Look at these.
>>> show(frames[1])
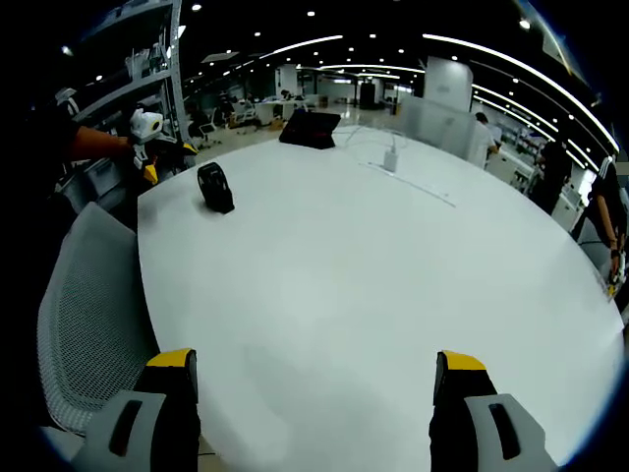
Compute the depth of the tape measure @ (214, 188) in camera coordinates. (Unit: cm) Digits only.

34.3

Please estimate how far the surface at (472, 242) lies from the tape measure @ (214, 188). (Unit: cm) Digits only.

48.6

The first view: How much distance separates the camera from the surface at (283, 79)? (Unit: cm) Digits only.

398.5

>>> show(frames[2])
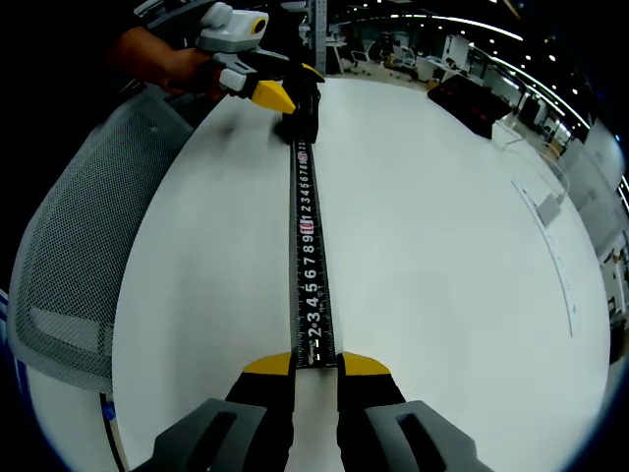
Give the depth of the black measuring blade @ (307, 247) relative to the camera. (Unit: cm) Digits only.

14.2

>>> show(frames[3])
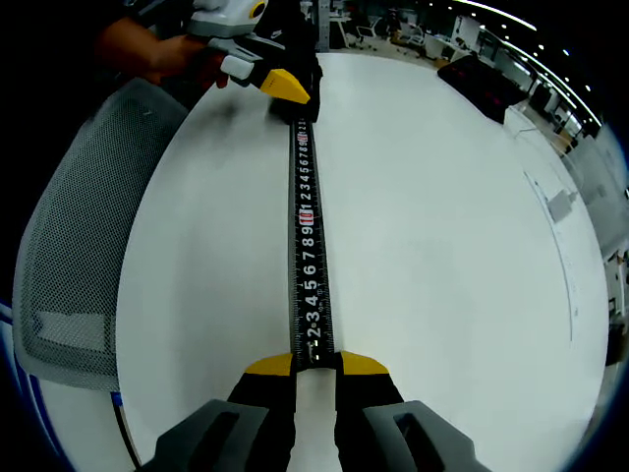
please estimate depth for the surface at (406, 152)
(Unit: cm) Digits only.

19.3

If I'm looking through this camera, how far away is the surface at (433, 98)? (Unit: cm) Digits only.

25.6

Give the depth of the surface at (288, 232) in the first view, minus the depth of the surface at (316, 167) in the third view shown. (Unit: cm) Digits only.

14.2

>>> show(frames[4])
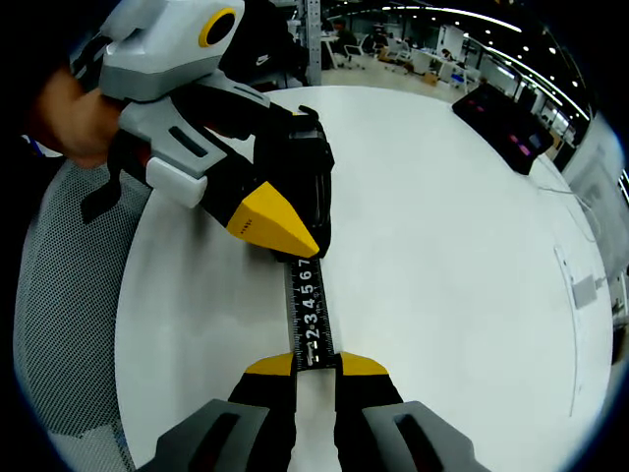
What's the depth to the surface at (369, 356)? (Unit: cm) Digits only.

12.5

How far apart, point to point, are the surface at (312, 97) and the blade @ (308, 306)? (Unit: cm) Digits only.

36.4

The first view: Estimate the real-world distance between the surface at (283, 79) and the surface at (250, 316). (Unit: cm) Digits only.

594.1

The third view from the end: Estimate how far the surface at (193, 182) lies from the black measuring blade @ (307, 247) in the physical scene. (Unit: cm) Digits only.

18.0

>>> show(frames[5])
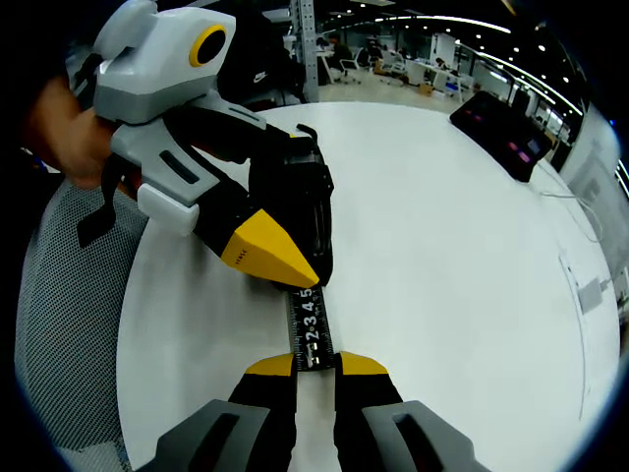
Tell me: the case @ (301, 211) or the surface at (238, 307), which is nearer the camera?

case @ (301, 211)

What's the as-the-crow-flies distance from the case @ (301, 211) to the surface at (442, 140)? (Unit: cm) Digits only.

33.0

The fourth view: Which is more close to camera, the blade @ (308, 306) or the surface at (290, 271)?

blade @ (308, 306)

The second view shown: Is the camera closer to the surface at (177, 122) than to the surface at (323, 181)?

no

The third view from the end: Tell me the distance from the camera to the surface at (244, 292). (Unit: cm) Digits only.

14.3

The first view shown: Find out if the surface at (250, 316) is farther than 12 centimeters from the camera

yes

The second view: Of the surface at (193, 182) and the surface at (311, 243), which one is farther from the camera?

surface at (193, 182)

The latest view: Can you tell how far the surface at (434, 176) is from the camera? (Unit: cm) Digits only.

21.8

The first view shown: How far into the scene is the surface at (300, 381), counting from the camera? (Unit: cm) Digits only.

16.6

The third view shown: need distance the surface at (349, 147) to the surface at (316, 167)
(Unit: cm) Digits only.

5.3

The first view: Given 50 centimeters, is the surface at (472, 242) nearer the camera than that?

yes

